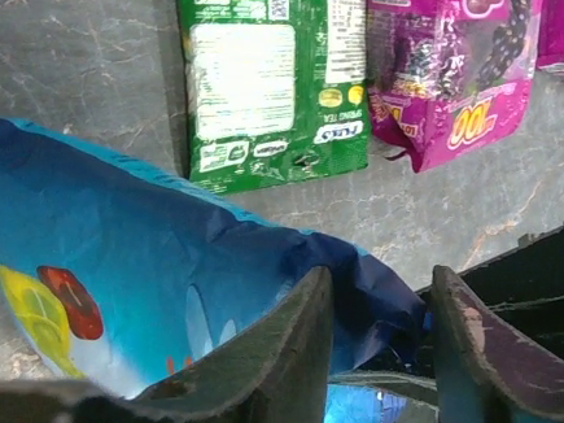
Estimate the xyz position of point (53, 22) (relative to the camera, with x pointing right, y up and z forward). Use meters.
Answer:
(-0.098, 0.083, 0.268)

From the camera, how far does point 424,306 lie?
0.108 metres

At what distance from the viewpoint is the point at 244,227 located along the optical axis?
152mm

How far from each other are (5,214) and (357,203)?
9.27 inches

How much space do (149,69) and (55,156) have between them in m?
0.122

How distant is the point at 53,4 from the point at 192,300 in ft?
0.575

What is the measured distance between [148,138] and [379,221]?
0.178 m

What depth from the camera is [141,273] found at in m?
0.169

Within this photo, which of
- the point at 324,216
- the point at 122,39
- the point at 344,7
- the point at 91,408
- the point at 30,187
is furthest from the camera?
the point at 324,216

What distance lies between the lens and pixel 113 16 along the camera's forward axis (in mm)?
282

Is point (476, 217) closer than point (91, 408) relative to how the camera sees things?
No

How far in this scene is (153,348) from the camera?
172 mm

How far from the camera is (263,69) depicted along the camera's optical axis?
30.8 cm

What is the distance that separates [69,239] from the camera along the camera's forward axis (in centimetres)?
18.4

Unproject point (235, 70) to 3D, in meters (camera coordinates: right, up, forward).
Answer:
(-0.023, 0.073, 0.300)

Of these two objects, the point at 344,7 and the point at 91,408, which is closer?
the point at 91,408

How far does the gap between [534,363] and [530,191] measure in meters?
0.505

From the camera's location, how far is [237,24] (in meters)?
0.293

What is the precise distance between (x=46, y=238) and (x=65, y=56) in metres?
0.115

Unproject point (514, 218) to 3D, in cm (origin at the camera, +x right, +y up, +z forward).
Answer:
(22.6, -0.7, 51.6)

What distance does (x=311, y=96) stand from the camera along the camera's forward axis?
1.084 ft

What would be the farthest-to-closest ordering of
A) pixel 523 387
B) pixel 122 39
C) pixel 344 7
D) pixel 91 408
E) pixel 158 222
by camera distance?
pixel 344 7, pixel 122 39, pixel 158 222, pixel 523 387, pixel 91 408

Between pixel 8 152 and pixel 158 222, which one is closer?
pixel 158 222
